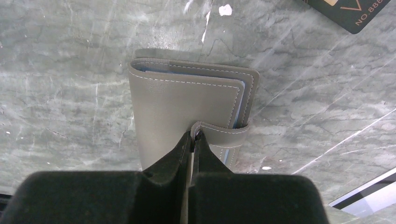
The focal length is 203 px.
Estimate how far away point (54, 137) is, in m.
0.173
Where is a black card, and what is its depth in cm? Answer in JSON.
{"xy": [357, 11], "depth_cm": 10.0}
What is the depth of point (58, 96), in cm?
14.6
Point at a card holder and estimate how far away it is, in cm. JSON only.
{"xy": [187, 102], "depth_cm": 13.7}
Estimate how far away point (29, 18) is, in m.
0.113
